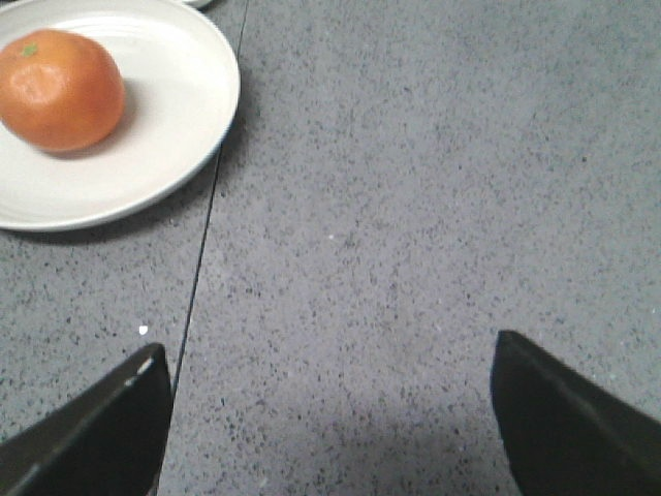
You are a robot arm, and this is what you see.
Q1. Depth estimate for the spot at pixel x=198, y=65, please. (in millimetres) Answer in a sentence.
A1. The range from the camera to the spot at pixel x=198, y=65 is 346 mm.

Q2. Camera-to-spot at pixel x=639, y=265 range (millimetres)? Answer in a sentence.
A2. From the viewpoint of this photo, the spot at pixel x=639, y=265 is 282 mm away.

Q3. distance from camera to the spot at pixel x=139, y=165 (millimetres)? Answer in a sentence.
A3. Measured from the camera, the spot at pixel x=139, y=165 is 309 mm away.

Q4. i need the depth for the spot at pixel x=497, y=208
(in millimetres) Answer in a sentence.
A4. From the viewpoint of this photo, the spot at pixel x=497, y=208 is 300 mm away.

